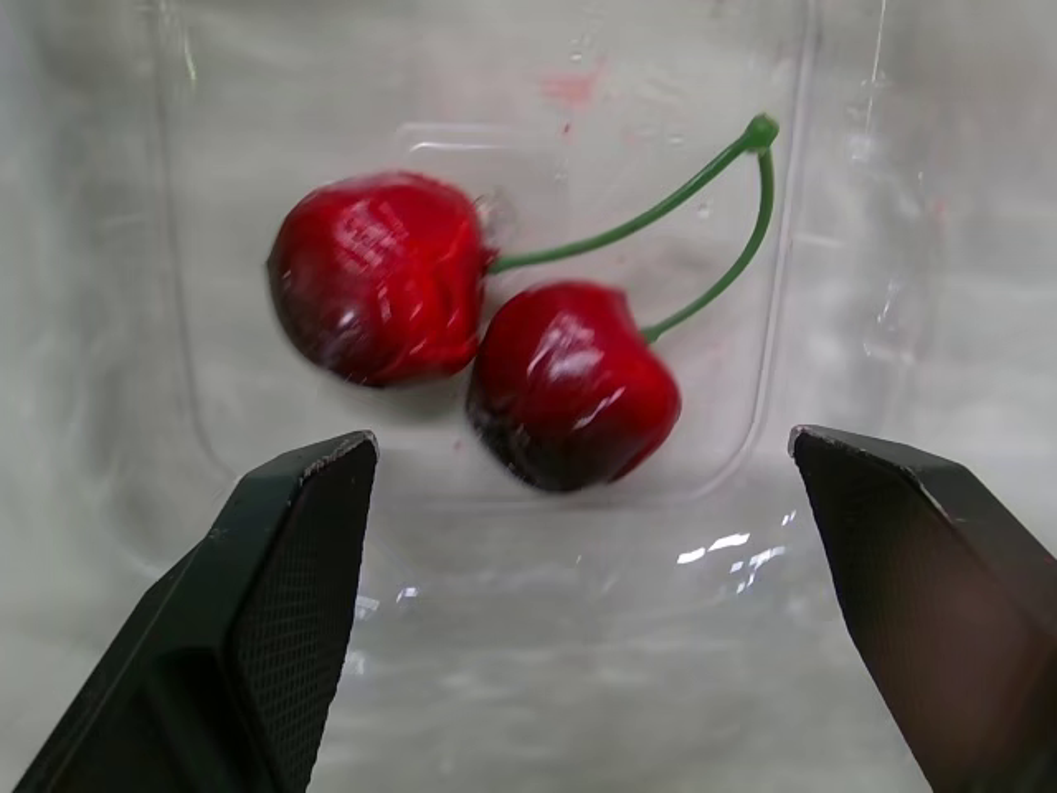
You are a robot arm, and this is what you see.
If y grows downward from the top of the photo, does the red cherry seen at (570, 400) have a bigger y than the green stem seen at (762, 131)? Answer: Yes.
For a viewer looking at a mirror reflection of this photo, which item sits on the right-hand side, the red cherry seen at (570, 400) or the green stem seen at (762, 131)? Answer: The red cherry.
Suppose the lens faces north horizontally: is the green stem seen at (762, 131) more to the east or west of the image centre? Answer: East.
